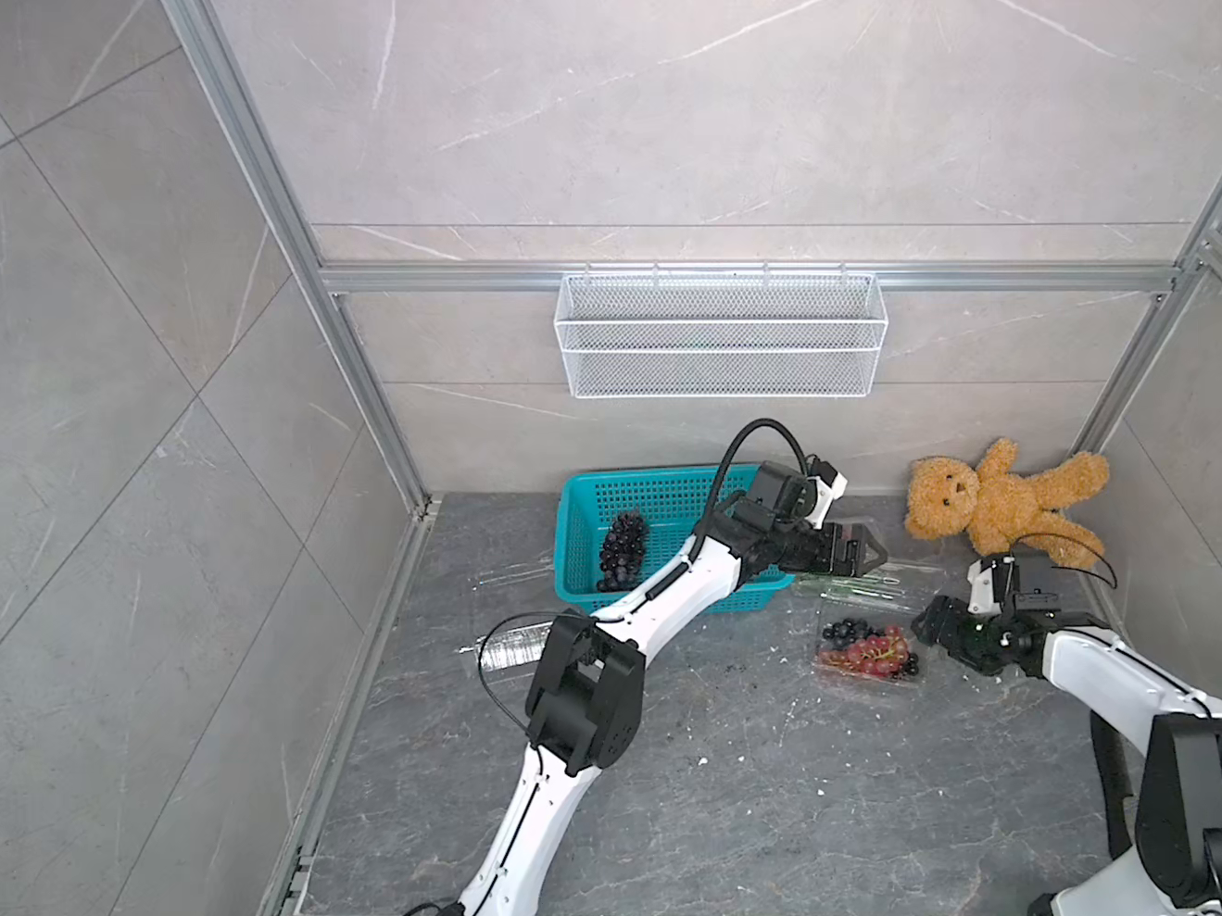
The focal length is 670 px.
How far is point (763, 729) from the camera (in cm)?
94.8
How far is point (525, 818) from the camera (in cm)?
63.0
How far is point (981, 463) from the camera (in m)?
1.169
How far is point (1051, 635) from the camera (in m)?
0.657
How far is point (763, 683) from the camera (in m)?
0.992
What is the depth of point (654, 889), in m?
0.816
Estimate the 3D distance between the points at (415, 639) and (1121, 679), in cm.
93.5
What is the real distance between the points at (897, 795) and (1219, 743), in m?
0.449
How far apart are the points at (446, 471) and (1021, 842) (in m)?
1.074
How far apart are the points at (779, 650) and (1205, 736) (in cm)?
60.9
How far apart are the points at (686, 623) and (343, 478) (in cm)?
66.7
